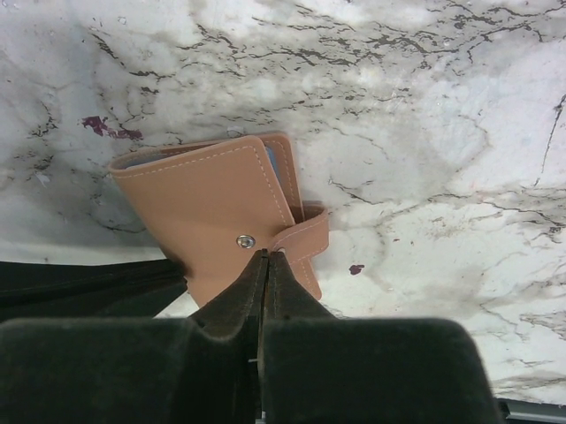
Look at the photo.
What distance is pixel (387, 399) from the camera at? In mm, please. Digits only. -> 29
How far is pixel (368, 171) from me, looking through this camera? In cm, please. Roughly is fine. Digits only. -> 16
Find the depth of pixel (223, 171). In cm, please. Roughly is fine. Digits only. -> 14
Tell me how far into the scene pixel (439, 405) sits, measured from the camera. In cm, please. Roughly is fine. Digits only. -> 3
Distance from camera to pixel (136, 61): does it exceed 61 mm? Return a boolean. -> true
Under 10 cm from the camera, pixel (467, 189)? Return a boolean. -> false
